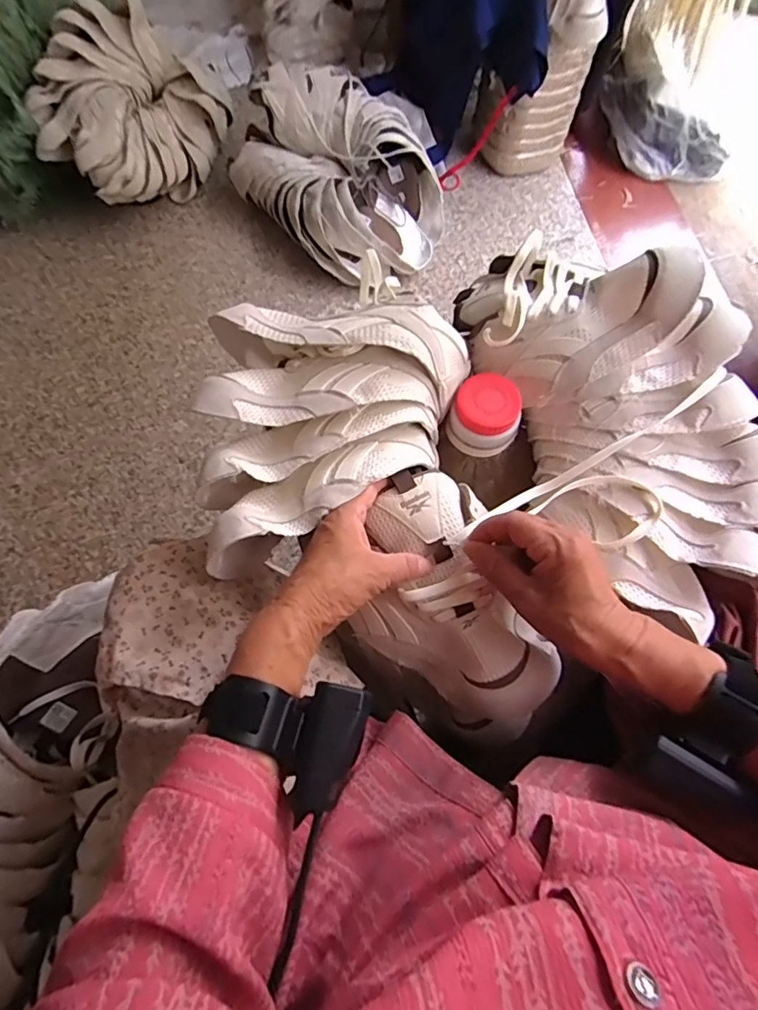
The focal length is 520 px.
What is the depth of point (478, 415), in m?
0.449
